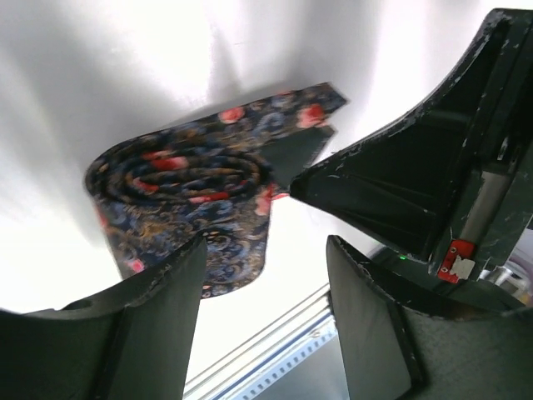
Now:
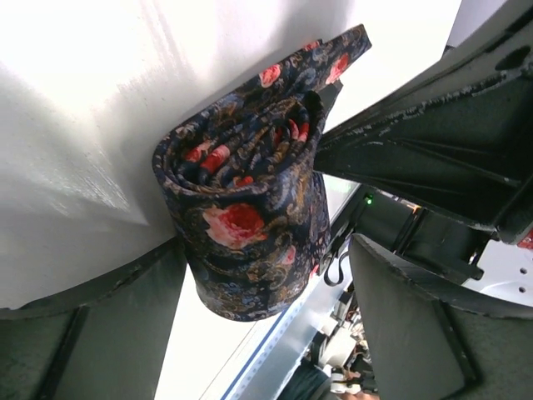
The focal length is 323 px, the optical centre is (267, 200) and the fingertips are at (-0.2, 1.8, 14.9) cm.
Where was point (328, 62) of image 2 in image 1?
[294, 109]
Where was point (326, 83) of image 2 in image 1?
[300, 126]
